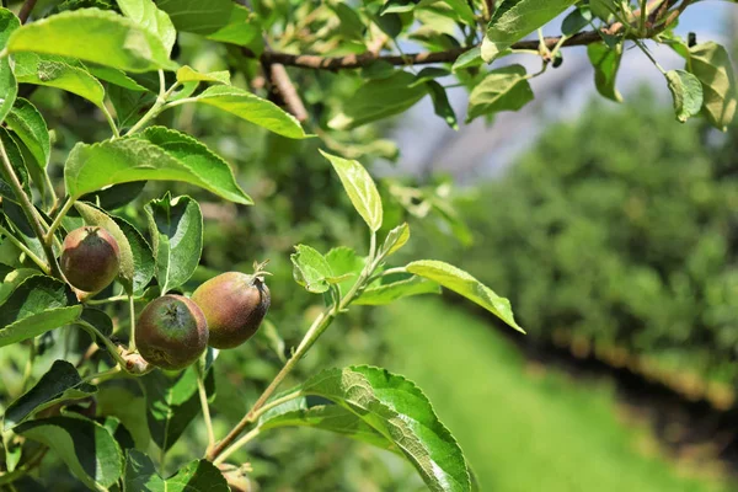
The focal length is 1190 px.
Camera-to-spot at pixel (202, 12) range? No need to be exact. 0.65 meters
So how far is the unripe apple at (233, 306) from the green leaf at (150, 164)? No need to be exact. 0.08 meters
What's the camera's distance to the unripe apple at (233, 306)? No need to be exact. 0.50 meters
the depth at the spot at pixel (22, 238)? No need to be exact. 0.51 meters
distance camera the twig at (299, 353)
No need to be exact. 0.54 meters
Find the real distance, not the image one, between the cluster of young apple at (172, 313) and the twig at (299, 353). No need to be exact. 0.08 meters
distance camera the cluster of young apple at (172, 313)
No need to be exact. 0.48 meters
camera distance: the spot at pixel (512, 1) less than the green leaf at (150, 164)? no
